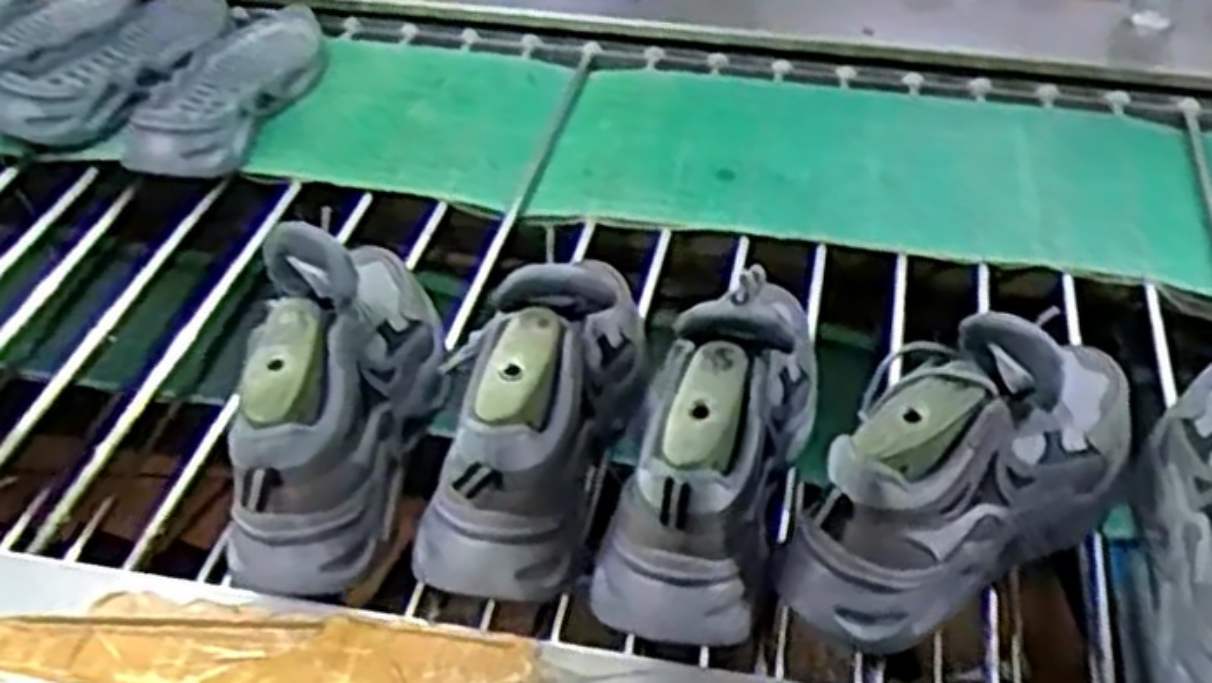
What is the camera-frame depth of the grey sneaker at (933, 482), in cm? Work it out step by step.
Opposite edges: (1050, 336), (856, 649)
Physical size parallel to the image plane ≈ 23.0 cm
Size in the image = sqrt((1050 - 856)^2 + (649 - 336)^2) = 368 px
Focal length ≈ 1260 px
Distance = focal length * physical size / size in the image = 1260 * 23.0 / 368 = 78.8 cm
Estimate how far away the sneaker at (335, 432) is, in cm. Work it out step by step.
Opposite edges: (364, 246), (301, 599)
Physical size parallel to the image plane ≈ 23.0 cm
Size in the image = sqrt((364 - 301)^2 + (599 - 246)^2) = 359 px
Distance = focal length * physical size / size in the image = 1260 * 23.0 / 359 = 80.7 cm
